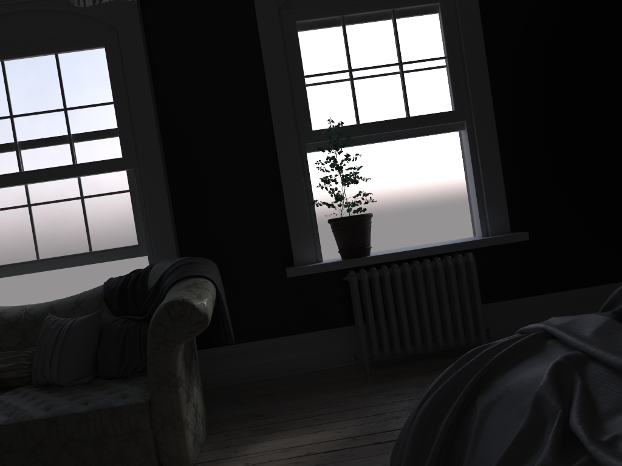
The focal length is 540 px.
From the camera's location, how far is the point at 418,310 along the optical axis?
4.44 meters

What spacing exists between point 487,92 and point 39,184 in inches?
149

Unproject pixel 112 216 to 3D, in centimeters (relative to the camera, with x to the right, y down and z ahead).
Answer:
(-164, -23, 445)

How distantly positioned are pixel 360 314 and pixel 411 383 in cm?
67

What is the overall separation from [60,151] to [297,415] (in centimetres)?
282

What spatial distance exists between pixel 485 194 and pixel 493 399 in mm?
3022

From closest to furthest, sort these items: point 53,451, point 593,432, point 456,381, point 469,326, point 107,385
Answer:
point 593,432, point 456,381, point 53,451, point 107,385, point 469,326

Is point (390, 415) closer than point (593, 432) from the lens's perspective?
No

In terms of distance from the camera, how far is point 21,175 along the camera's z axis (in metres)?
4.32

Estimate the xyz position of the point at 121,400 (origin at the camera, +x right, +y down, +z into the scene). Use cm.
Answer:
(-103, 86, 294)

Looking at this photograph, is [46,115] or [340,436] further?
[46,115]

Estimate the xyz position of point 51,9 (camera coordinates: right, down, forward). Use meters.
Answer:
(-2.08, -1.88, 4.32)

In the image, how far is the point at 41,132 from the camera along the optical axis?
14.3ft

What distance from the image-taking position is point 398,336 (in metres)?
4.26

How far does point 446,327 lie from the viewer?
4.37 m

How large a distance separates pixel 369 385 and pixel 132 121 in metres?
2.81

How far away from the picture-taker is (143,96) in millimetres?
4335

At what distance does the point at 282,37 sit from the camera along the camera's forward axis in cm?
443

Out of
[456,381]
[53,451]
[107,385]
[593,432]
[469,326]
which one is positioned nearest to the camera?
[593,432]

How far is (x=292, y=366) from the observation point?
14.9 ft

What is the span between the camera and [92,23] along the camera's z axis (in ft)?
14.3

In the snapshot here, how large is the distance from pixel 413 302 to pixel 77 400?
248cm

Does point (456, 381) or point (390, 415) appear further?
point (390, 415)
